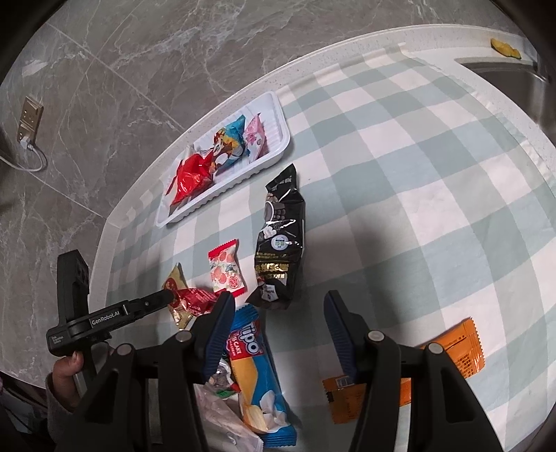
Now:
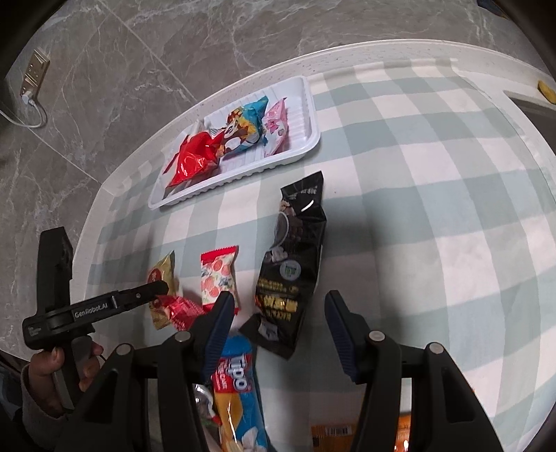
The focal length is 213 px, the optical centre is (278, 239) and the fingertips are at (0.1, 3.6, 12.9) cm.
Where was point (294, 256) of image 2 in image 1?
[281, 231]
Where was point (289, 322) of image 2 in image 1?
[284, 280]
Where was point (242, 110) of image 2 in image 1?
[224, 129]
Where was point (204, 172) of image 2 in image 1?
[201, 187]
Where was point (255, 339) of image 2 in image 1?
[260, 304]
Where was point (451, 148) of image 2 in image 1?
[403, 121]
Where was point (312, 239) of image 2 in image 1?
[294, 216]
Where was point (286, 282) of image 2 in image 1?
[277, 252]
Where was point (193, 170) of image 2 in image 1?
[192, 186]
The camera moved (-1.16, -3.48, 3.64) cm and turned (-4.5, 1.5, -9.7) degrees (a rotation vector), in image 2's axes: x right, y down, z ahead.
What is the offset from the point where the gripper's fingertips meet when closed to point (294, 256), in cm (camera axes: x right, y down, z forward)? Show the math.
Same point in image 1: (281, 231)
Lens distortion: small
With the camera's turn undone = (281, 231) rotated by (4.5, -1.5, 9.7) degrees = (278, 214)
Parallax in y = 214 - 256 = -42 px
Pixels from centre = 214 - 239 = -25 px
Depth = (focal length × move down - pixels from centre × move ahead) / parallax = (213 × (-3.48) - (-25) × 3.64) / (-42) = (-741.24 - (-91)) / (-42) = -650.24 / (-42) = 15.5 cm
Right of the camera = (x - centre x) × depth / focal length = (294 - 278) × 15.5 / 213 = 1.2 cm
Down from the camera = (y - centre y) × depth / focal length = (256 - 239) × 15.5 / 213 = 1.2 cm
From the fingertips = (right, down, depth) - fingertips = (1.2, 1.2, 15.5) - (0.1, 3.6, 12.9) = (1.1, -2.4, 2.6) cm
Between the fingers? no
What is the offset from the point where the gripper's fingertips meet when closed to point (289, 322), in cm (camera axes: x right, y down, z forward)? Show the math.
Same point in image 1: (284, 280)
Lens distortion: small
With the camera's turn undone = (284, 280) rotated by (4.5, -1.5, 9.7) degrees = (273, 263)
Parallax in y = 263 - 322 = -59 px
Pixels from centre = 263 - 239 = 24 px
Depth = (focal length × move down - pixels from centre × move ahead) / parallax = (213 × (-3.48) - 24 × 3.64) / (-59) = (-741.24 - 87.36) / (-59) = -828.6 / (-59) = 14.0 cm
Right of the camera ≈ 0.8 cm
Down from the camera ≈ 5.8 cm
From the fingertips = (right, down, depth) - fingertips = (0.8, 5.8, 14.0) - (0.1, 3.6, 12.9) = (0.7, 2.2, 1.1) cm
Between the fingers? no
